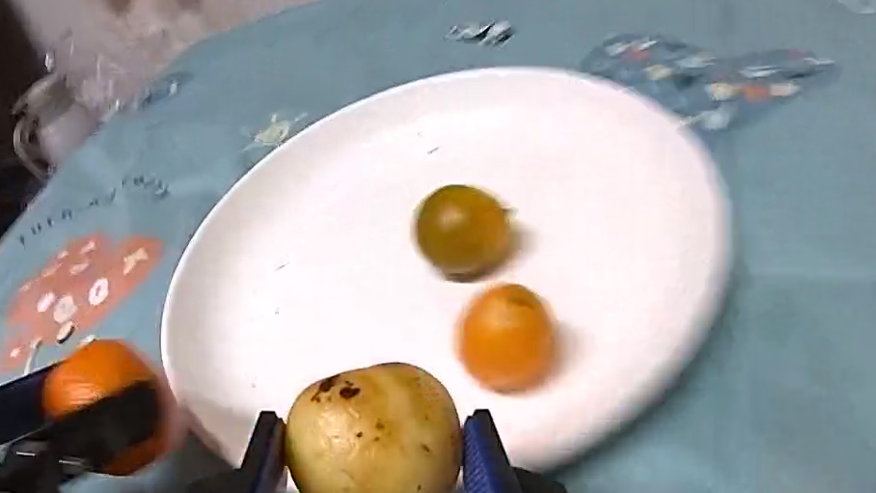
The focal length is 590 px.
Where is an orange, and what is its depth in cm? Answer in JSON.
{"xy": [507, 342], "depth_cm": 19.7}
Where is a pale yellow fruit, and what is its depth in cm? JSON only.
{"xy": [373, 442], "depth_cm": 10.5}
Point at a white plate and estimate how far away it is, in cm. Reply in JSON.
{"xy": [303, 277], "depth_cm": 30.7}
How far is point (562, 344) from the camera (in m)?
0.22
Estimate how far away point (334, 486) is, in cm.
10.6
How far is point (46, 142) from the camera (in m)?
0.93
